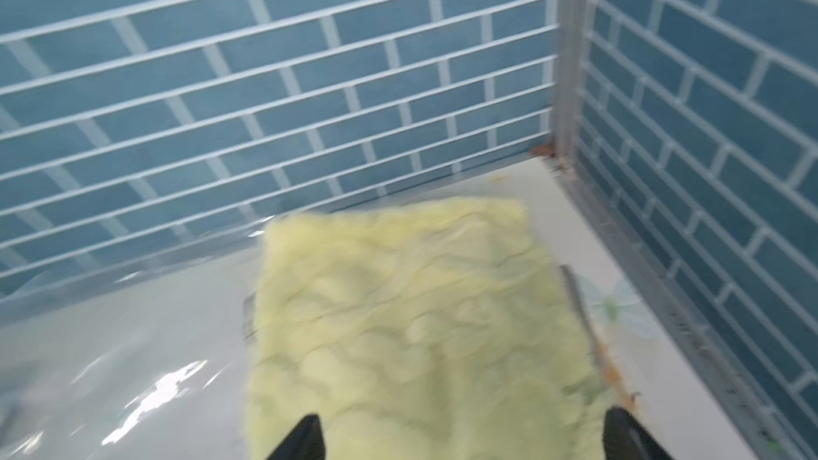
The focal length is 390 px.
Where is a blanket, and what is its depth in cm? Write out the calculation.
Position in the image: (421, 324)
Opposite edges: (251, 367), (597, 367)
Span in pixels = 597 - 251 = 346 px
Actual span: about 23.0 cm
Depth = focal length * actual span / span in pixels = 390 * 23.0 / 346 = 25.9 cm
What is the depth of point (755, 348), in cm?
39.8
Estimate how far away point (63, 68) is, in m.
0.394
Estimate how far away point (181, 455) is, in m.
0.393
